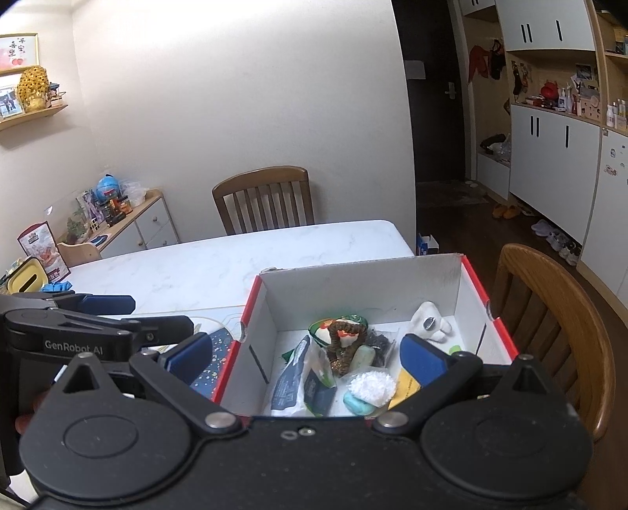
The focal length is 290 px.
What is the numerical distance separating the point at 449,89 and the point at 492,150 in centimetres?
76.8

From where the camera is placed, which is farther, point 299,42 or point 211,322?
point 299,42

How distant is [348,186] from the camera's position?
136.9 cm

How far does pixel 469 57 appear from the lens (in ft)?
6.399

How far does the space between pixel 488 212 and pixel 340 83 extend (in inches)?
73.16

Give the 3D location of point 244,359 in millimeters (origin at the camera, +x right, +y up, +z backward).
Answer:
(-69, -100, -305)

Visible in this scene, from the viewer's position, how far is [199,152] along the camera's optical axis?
127.1cm

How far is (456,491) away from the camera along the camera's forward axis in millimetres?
34

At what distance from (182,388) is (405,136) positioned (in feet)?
4.644

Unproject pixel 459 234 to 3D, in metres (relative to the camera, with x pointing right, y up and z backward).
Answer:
(1.142, 0.251, -1.994)

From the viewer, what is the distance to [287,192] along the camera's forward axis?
1344 mm

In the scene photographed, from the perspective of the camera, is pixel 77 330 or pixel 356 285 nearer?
pixel 77 330

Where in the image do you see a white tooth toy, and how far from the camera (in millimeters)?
[429, 321], 366 millimeters

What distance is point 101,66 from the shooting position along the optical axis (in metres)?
0.962

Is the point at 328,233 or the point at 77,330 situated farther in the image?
the point at 328,233

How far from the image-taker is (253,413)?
305mm

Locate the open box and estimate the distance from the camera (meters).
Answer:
(476,286), 0.299 meters

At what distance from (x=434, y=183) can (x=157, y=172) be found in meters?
2.561

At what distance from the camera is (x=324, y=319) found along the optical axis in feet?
1.383
